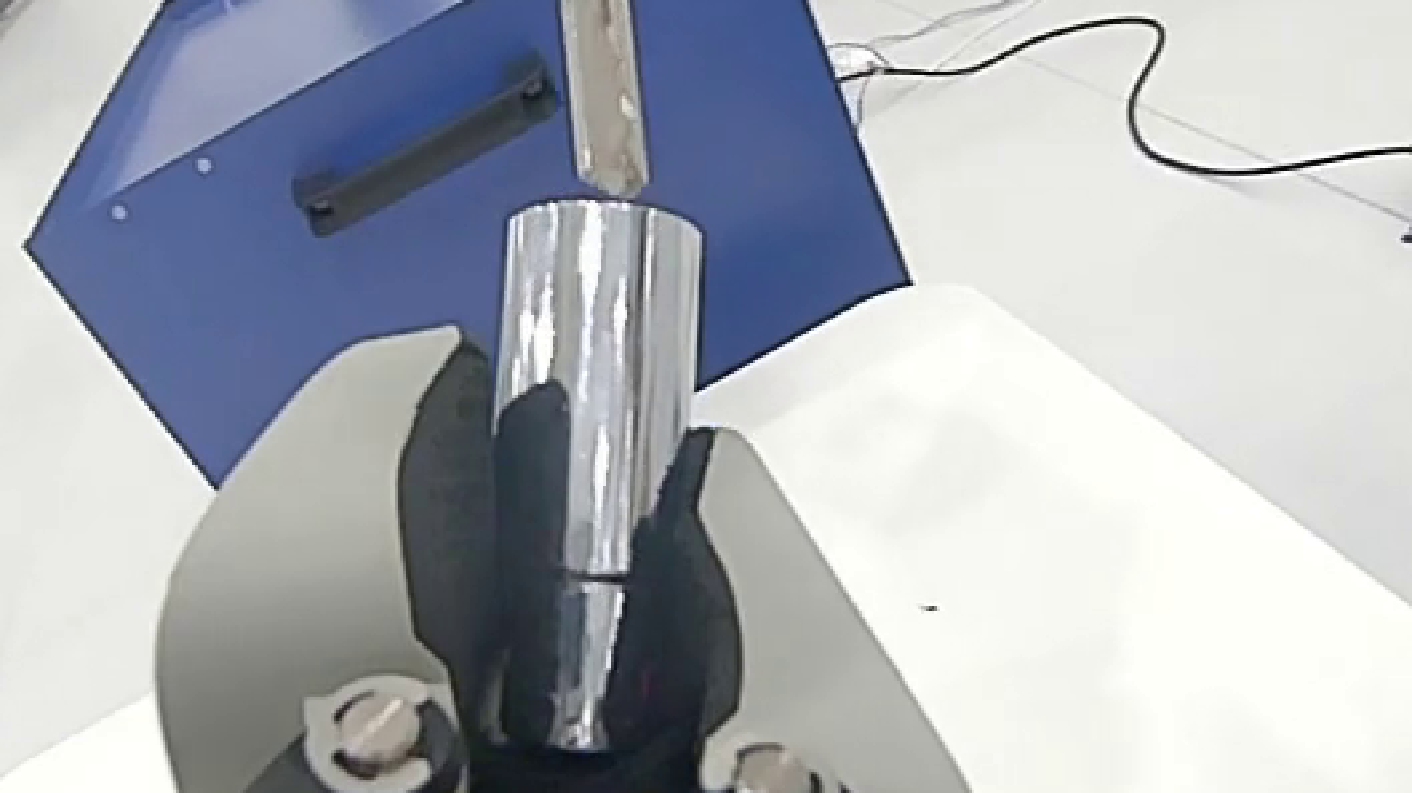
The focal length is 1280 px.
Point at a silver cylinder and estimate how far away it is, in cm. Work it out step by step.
Pixel: (596, 321)
Endpoints: (572, 748), (606, 202)
Size in pixels = sqrt((606 - 572)**2 + (748 - 202)**2) = 547 px
Actual size ~ 4.9 cm
Depth = focal length * actual size / size in pixels = 1280 * 4.9 / 547 = 11.5 cm
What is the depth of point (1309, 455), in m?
1.257
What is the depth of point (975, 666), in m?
0.447
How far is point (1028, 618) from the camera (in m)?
0.452
